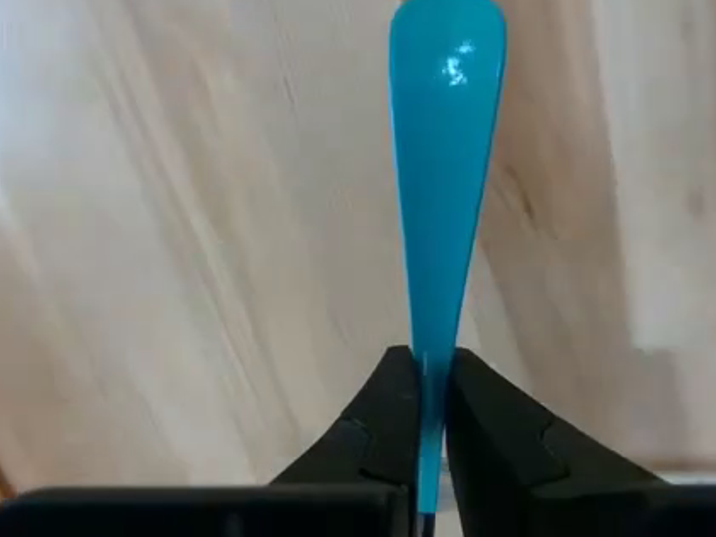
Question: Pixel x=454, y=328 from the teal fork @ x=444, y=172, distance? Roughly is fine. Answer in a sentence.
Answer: The direct distance between pixel x=454, y=328 and the teal fork @ x=444, y=172 works out to 3 centimetres.

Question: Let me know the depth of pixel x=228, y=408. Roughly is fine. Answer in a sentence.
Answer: Measured from the camera, pixel x=228, y=408 is 19 centimetres away.

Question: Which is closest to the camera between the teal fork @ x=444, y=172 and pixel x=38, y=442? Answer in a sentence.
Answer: Between the teal fork @ x=444, y=172 and pixel x=38, y=442, the one more in the foreground is the teal fork @ x=444, y=172.

